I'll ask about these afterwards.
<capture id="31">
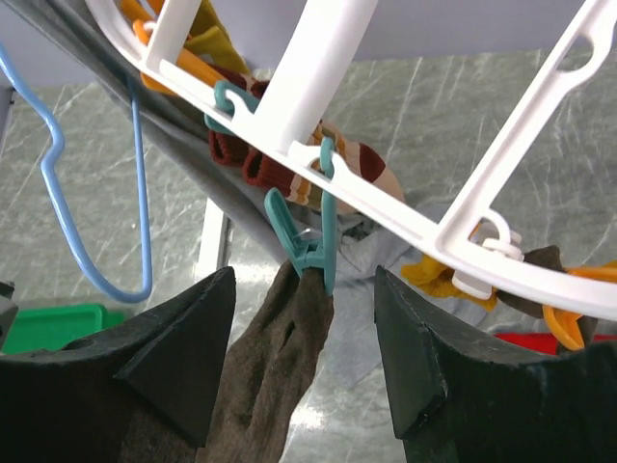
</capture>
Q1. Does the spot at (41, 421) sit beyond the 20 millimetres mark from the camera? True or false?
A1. True

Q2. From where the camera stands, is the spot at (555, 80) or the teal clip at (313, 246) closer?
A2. The spot at (555, 80)

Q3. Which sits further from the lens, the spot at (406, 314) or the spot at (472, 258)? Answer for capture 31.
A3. The spot at (472, 258)

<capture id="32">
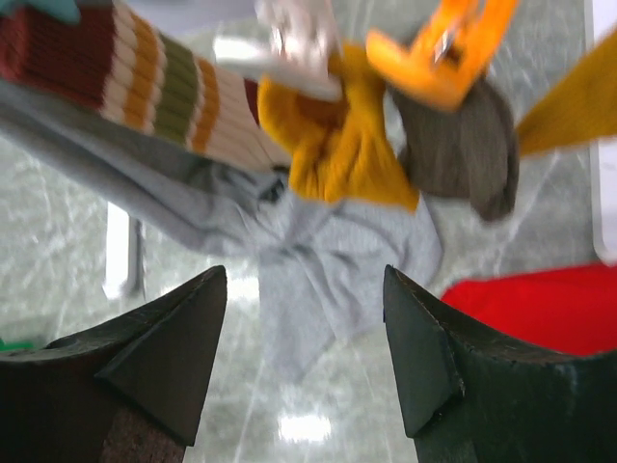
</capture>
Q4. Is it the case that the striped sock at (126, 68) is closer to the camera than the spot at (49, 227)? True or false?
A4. True

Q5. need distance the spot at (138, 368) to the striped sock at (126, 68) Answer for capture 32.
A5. Around 171 millimetres

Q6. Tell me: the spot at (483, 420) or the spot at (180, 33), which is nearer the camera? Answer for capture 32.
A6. The spot at (483, 420)

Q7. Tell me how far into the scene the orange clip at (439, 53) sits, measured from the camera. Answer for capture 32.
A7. Around 91 millimetres

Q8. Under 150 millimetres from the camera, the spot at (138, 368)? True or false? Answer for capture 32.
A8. True

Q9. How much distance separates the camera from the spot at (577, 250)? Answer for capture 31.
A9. Around 468 millimetres

